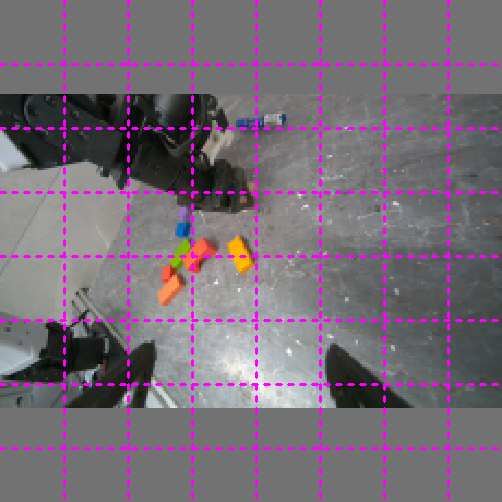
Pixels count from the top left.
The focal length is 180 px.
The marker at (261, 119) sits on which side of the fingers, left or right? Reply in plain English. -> Going by the photo, right.
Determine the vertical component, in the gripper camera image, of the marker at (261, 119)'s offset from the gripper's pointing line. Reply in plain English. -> 15.4 cm up.
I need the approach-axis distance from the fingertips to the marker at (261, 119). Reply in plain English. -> 39.6 cm forward.
